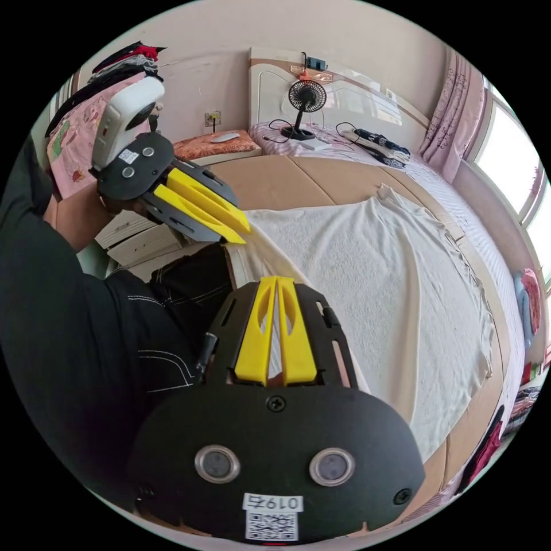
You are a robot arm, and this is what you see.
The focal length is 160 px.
camera-to-spot at pixel (368, 267) distance: 25.8 centimetres.
the spot at pixel (210, 287) depth value: 27.2 centimetres.
distance camera to the spot at pixel (166, 343): 19.4 centimetres.
the spot at pixel (213, 298) or the spot at pixel (157, 322) in front: The spot at pixel (157, 322).
the spot at pixel (213, 298) to the spot at pixel (166, 343) dist: 10.8 centimetres.
viewer distance to the spot at pixel (212, 297): 26.8 centimetres.
